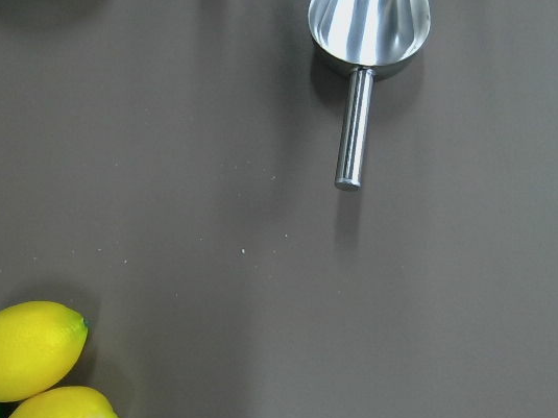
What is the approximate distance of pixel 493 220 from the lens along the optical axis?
0.388 m

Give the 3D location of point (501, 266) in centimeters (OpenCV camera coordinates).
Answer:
(17.6, 4.5, 38.3)

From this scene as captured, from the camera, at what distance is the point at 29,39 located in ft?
1.420

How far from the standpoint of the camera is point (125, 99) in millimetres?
419

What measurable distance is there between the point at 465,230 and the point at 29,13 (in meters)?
0.429

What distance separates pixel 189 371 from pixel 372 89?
264mm

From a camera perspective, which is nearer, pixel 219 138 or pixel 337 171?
pixel 337 171

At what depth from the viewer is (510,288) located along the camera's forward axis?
380 millimetres

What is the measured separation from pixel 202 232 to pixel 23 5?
0.272 meters

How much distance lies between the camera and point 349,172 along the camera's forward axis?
0.342m

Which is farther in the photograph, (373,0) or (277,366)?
(373,0)

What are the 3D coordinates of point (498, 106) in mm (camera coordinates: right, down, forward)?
(183, -86, 401)

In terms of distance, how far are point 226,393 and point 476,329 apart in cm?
20.0

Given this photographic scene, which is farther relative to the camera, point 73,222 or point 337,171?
point 73,222

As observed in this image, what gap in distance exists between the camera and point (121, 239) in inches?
15.82

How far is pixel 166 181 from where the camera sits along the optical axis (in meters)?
0.407

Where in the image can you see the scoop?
[370,11]

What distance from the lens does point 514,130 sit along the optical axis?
39.7cm
